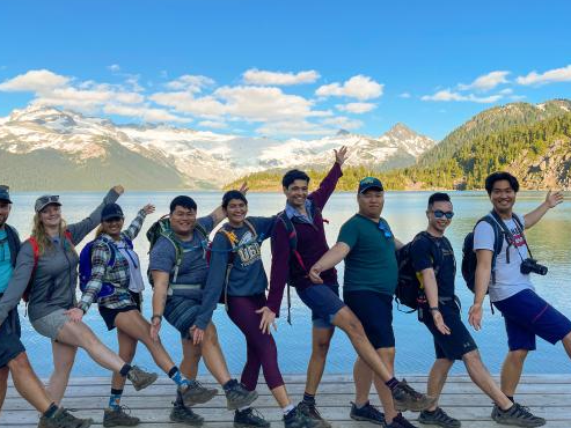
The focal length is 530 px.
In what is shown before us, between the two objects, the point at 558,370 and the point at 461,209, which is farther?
the point at 461,209

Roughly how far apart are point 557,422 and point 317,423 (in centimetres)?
289

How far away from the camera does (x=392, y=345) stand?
6.14 m

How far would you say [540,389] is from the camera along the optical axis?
761cm

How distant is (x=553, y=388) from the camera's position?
25.1 ft

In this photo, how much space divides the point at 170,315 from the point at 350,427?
2454 mm

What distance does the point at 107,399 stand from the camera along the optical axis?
7.25 m

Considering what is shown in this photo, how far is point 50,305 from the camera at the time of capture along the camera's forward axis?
5968mm

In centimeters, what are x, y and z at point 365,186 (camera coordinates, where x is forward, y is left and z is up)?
(614, -92, 32)

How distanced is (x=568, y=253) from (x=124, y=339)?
32348mm

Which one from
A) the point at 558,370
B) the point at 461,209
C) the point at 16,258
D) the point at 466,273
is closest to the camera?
the point at 16,258

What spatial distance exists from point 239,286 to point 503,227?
3.24 metres

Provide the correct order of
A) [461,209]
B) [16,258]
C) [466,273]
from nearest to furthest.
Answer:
[16,258]
[466,273]
[461,209]

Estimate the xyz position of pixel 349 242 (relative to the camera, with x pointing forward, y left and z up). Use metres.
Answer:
(5.98, -0.71, -0.32)

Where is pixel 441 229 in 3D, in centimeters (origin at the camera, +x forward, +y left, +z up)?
(636, -185, -18)

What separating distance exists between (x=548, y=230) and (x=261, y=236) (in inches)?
1787

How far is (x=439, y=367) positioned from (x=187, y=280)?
125 inches

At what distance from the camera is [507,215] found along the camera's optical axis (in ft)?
21.6

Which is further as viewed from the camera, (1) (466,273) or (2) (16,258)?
(1) (466,273)

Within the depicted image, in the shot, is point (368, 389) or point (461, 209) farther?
point (461, 209)

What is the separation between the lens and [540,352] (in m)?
15.2

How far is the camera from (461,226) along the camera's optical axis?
52.0 metres

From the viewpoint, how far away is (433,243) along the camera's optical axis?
631 cm
